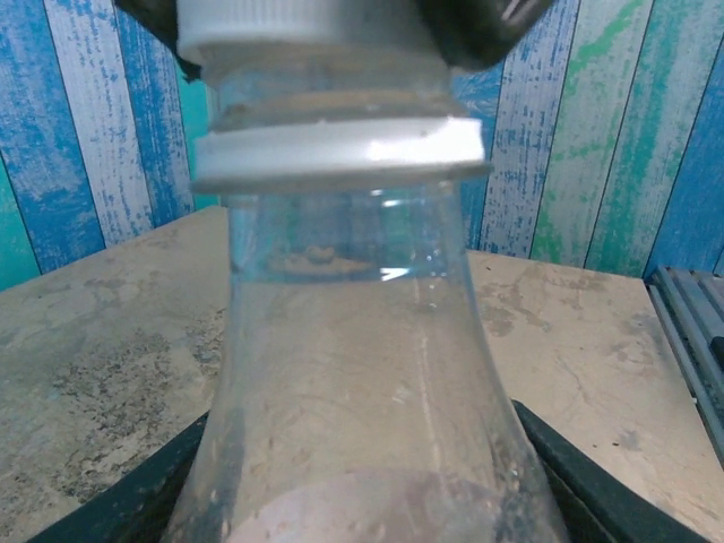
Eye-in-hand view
distance the white cap near x=300, y=23 and the surface at x=80, y=395
Approximately 39.9 cm
Depth estimate for the white cap near x=300, y=23, please.
Approximately 4.7 cm
Give the depth of the surface at x=648, y=450 relative to the camera.
Approximately 32.2 cm
Camera distance of the surface at x=37, y=177?
Approximately 53.3 cm
Is the surface at x=499, y=296 more than 20 cm from where the picture was taken?
Yes
which is deeper the surface at x=80, y=395 or the surface at x=212, y=341
The surface at x=212, y=341
